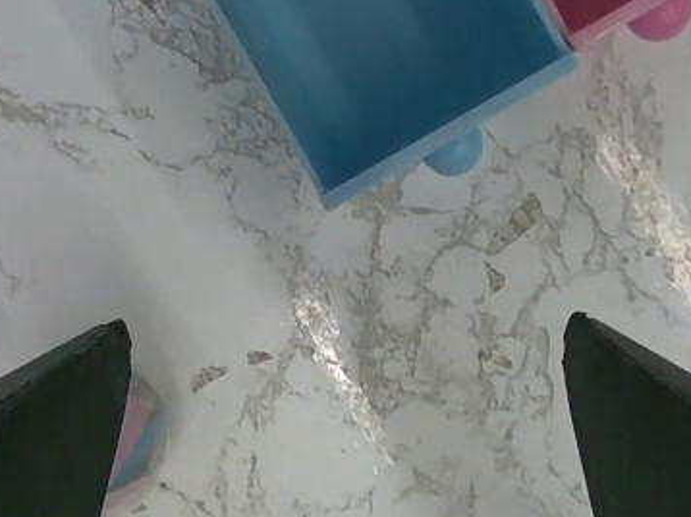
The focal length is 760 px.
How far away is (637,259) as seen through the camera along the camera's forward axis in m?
0.271

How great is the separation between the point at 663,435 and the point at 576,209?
0.177 meters

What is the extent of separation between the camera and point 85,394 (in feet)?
0.415

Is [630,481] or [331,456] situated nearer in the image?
[630,481]

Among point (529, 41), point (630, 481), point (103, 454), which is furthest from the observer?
point (529, 41)

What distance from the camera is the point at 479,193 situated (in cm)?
27.1

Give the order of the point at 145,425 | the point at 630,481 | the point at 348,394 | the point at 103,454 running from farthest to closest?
the point at 348,394
the point at 145,425
the point at 103,454
the point at 630,481

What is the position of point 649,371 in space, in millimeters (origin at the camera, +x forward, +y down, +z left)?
(112, 17, -45)

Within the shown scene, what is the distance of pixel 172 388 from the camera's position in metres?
0.288

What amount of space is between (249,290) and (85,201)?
0.069 m

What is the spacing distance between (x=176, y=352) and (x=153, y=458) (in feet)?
0.135

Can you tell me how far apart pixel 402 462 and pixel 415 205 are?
0.097 metres

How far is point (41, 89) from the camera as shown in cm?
27.4

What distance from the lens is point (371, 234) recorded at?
0.902 feet

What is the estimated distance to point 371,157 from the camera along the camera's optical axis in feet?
0.876

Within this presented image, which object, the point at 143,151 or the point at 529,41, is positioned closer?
the point at 529,41

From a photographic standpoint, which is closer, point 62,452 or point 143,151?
point 62,452

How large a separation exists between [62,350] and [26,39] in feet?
0.603

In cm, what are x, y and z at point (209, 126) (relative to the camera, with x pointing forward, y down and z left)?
(27.3, -4.8, 4.9)

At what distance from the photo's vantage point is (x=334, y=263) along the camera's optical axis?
277 mm

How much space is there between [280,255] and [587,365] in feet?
0.522

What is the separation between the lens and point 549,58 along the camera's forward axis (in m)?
0.197

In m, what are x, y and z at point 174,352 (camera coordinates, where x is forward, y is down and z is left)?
(0.286, 0.035, 0.064)
